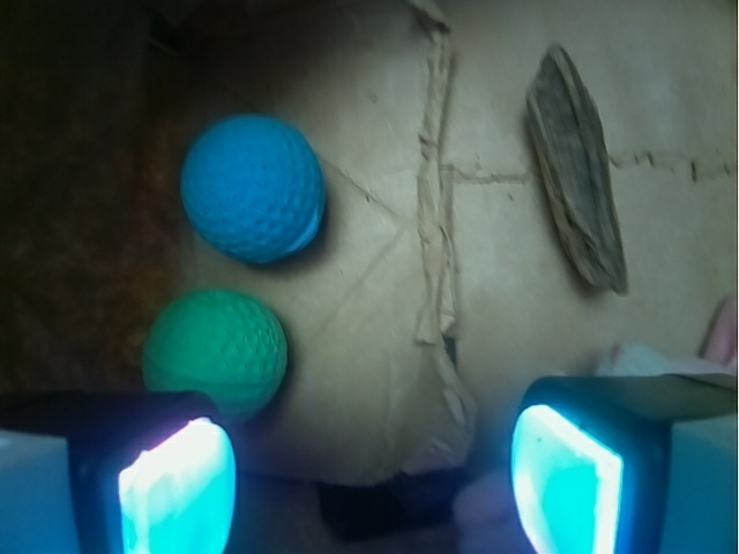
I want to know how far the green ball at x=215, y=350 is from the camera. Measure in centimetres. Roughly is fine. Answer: 10 cm
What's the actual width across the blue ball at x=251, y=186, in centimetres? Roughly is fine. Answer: 4 cm
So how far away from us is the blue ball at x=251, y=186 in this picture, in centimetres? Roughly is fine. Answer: 10 cm
